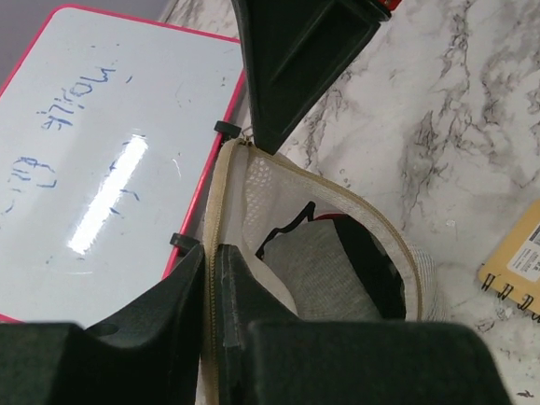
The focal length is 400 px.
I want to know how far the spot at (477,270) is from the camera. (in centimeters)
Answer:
Roughly 32.8 cm.
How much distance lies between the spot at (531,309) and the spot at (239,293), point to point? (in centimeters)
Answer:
Roughly 27.4 cm.
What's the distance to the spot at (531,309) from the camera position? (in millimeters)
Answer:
Roughly 291 mm.
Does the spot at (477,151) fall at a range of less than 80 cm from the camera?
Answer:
Yes.
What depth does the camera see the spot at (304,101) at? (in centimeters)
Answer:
Roughly 20.5 cm.
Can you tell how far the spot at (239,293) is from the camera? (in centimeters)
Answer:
Roughly 9.5 cm.
